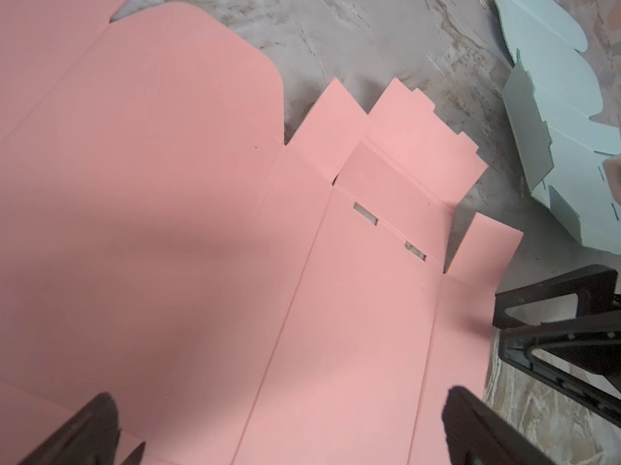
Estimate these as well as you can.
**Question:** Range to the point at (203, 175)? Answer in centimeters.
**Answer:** 15.8 centimeters

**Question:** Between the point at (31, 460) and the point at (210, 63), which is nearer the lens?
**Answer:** the point at (31, 460)

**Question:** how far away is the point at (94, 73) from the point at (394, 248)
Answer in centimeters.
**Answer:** 18.5 centimeters

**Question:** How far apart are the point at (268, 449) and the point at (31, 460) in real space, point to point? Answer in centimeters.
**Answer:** 10.4 centimeters

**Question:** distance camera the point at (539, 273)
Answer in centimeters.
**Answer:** 30.8 centimeters

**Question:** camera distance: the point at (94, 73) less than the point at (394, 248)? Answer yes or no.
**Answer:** yes

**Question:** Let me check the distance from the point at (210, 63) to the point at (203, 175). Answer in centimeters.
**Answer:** 6.1 centimeters

